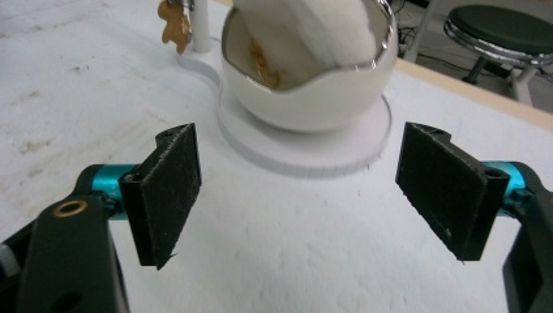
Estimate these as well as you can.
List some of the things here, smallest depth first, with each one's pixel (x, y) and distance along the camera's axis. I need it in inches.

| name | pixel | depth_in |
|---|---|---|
| white ceramic bowl | [333, 99] | 7.2 |
| white round base stand | [347, 150] | 9.2 |
| brown bear charm | [176, 30] | 11.1 |
| black round stool | [498, 34] | 29.4 |

